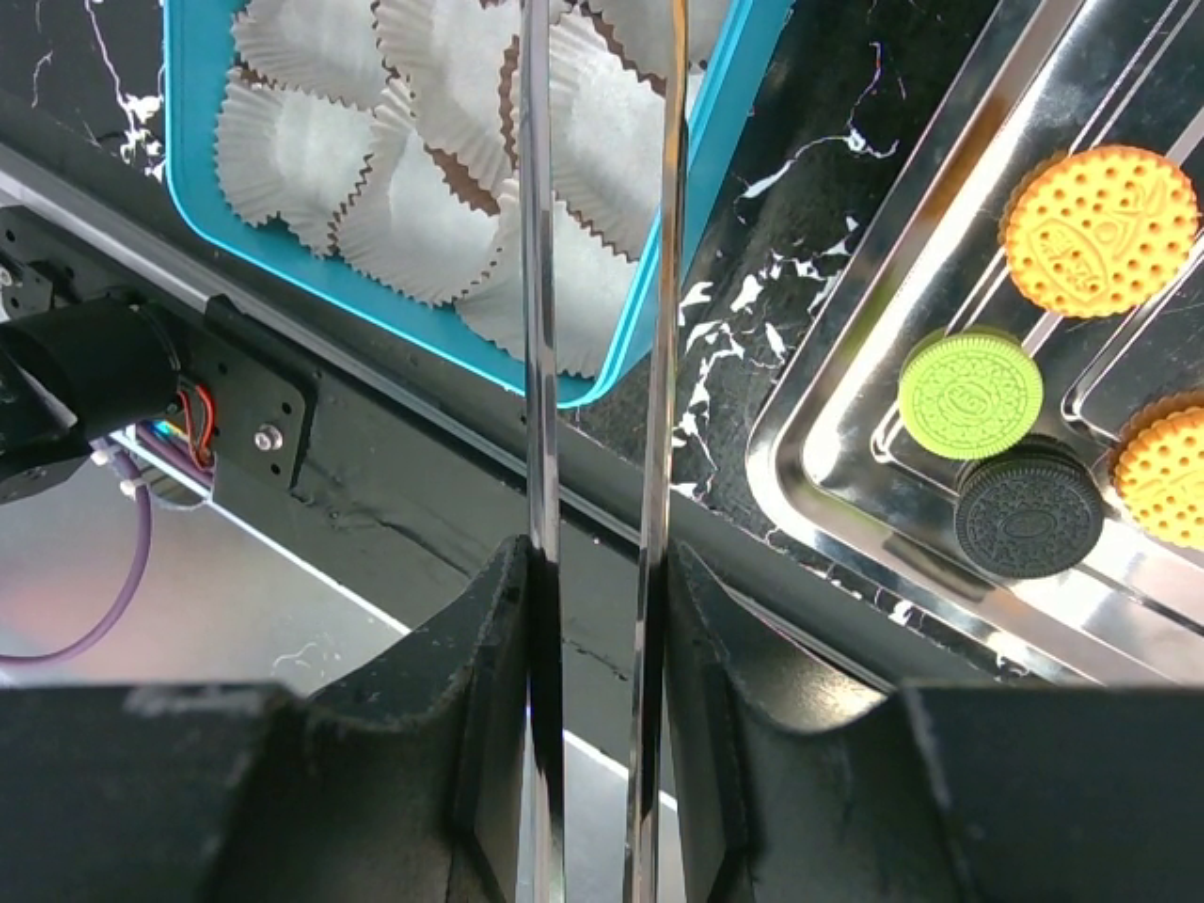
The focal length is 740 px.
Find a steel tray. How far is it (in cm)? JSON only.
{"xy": [1063, 76], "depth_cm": 20.8}
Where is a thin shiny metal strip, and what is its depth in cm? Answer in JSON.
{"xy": [554, 710], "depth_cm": 11.9}
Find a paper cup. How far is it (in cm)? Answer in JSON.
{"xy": [311, 46], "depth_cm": 25.9}
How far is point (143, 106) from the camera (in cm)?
32.7
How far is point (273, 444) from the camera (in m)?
0.38
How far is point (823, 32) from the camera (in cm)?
22.5
